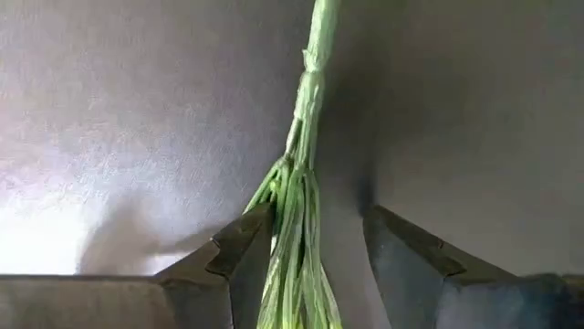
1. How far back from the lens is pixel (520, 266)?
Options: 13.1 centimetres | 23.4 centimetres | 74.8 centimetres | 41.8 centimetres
13.1 centimetres
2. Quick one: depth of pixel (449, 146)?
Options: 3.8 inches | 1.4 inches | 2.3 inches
3.8 inches
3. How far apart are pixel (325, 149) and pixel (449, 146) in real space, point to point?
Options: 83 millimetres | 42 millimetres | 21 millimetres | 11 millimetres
42 millimetres
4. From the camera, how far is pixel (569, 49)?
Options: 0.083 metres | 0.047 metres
0.083 metres
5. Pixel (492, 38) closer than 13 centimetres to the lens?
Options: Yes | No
Yes
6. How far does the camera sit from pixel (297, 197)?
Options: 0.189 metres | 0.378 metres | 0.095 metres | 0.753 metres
0.095 metres
